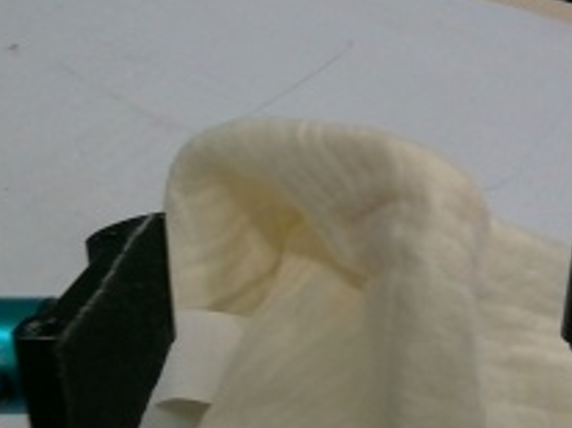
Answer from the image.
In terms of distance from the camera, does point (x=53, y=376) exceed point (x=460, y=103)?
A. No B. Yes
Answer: A. No
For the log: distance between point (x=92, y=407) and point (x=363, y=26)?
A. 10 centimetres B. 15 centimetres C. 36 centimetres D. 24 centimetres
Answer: C. 36 centimetres
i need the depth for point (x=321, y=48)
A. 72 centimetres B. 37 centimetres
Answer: B. 37 centimetres
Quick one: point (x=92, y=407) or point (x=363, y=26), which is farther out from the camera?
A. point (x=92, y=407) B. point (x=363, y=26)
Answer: B. point (x=363, y=26)
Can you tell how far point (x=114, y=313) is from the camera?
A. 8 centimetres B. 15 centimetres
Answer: A. 8 centimetres
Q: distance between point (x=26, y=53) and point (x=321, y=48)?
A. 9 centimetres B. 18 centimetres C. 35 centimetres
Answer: B. 18 centimetres
